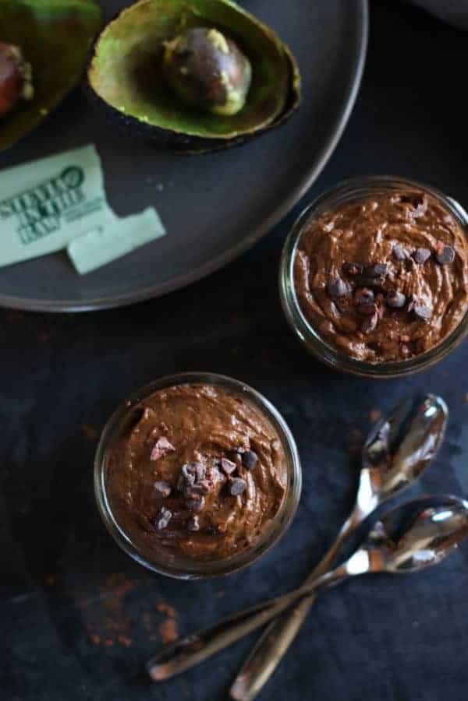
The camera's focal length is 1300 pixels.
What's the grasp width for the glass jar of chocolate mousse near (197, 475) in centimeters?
7.5 cm
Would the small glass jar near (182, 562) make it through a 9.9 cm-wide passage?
yes
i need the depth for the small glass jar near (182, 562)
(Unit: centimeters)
48.2 cm
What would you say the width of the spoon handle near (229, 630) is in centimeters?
0.9 cm
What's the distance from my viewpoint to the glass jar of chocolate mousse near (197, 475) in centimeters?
46.4 cm
